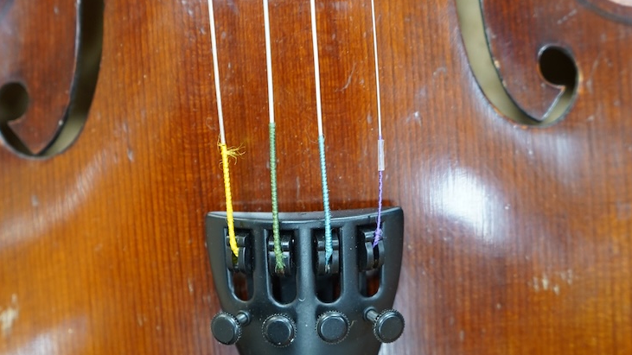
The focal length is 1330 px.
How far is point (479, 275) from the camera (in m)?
0.289
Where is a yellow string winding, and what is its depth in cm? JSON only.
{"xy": [228, 193], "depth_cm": 27.7}
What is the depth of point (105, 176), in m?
0.293
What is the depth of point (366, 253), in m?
0.275
